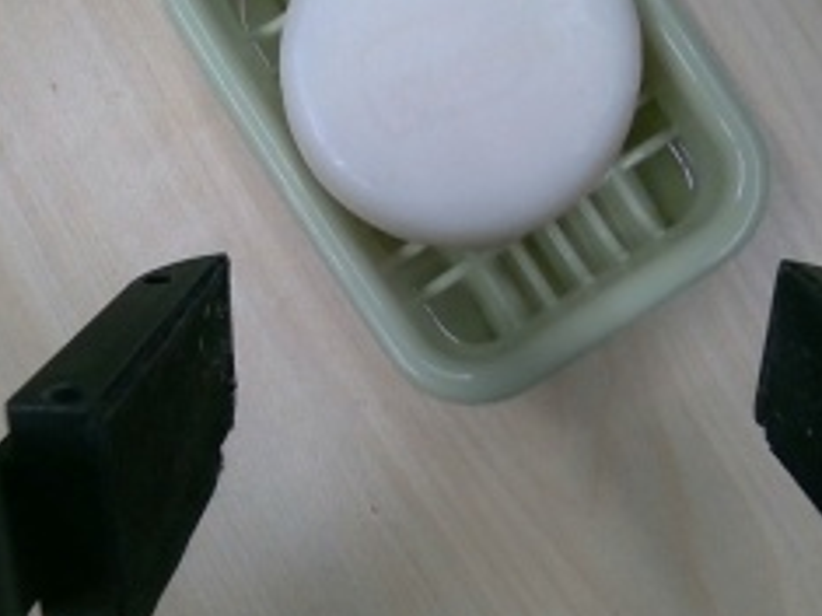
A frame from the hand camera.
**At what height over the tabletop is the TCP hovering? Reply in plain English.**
To bring its tips level with the tabletop, the hand must descend 7.0 centimetres.

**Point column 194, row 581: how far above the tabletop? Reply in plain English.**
Measured up from the tabletop, point column 194, row 581 is at 0.0 centimetres.

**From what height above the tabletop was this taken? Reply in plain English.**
The lens's height over the tabletop is 18.3 centimetres.

